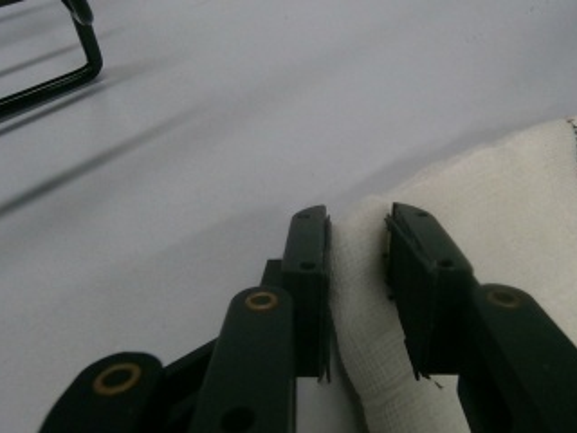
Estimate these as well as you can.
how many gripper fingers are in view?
Two.
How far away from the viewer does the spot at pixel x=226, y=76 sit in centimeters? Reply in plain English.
Roughly 13.5 centimetres.
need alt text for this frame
A black two-finger gripper at the edge of a cream woven cloth on a pale surface.
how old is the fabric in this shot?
Can't tell its age from a photo.
